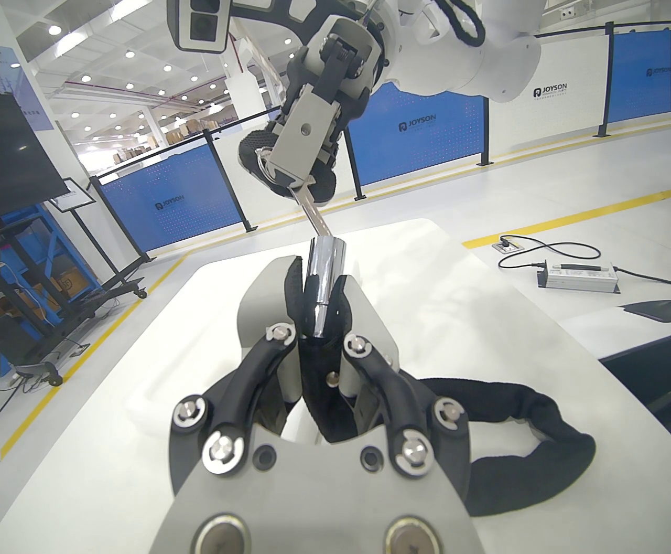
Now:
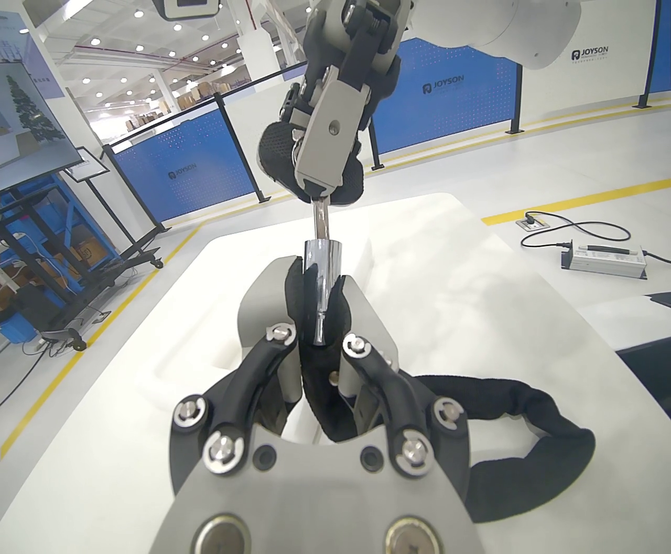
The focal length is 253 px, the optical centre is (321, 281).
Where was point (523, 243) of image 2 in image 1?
[500, 265]
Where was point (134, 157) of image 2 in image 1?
[121, 188]
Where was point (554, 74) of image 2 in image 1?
[518, 111]
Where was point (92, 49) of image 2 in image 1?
[82, 85]
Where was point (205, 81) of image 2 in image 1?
[194, 118]
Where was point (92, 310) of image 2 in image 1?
[69, 342]
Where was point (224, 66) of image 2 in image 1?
[212, 105]
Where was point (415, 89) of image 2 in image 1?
[392, 128]
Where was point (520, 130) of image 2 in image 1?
[490, 162]
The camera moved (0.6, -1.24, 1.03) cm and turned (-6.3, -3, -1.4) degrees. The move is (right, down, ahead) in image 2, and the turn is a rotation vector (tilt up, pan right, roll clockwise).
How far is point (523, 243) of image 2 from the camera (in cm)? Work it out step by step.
Same point in image 1: (500, 265)
Lens distortion: too large to triangulate
Depth ≈ 124.6 cm
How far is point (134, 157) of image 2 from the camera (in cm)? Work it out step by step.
Same point in image 1: (121, 188)
Lens distortion: too large to triangulate
Depth ≈ 296.4 cm
